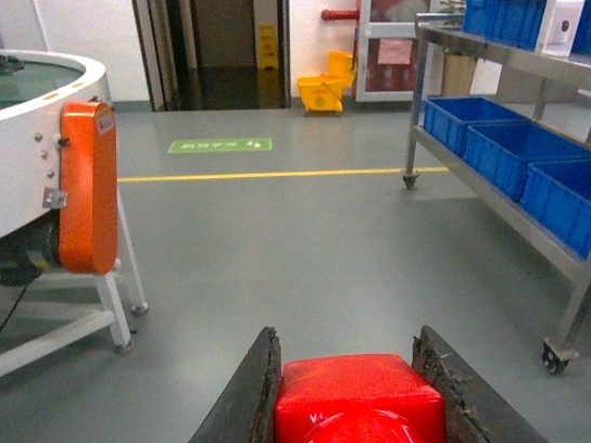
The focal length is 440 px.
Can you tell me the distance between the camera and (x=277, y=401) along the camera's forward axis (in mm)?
90

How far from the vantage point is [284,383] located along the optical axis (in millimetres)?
91

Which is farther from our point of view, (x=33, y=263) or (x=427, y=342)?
(x=33, y=263)

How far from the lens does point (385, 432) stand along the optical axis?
70 mm

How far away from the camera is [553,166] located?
154.5 cm

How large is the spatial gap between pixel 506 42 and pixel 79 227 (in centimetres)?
168.8

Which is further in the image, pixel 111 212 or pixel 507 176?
pixel 507 176

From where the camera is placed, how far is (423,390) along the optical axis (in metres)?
0.08

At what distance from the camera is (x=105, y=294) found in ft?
4.54

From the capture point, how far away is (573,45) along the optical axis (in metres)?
1.52

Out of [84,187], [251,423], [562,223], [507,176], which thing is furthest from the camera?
[507,176]

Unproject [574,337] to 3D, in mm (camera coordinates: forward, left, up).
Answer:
(1289, -853, -355)

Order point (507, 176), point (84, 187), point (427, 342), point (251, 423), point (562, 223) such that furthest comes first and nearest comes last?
point (507, 176) > point (562, 223) > point (84, 187) > point (427, 342) > point (251, 423)

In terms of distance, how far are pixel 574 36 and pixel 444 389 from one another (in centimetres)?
174.3

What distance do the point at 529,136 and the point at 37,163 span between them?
1919 millimetres

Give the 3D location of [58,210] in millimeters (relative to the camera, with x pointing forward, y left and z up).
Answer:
(1131, 603, 28)

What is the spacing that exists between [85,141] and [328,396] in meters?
1.18

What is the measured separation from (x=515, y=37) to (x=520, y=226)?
0.78 meters

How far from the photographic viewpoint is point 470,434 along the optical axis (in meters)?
0.07

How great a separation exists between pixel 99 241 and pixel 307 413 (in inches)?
46.85

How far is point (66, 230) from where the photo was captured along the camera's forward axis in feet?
3.64

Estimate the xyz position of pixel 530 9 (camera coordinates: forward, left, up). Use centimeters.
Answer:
(161.4, -86.1, 77.8)

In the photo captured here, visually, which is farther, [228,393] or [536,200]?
[536,200]
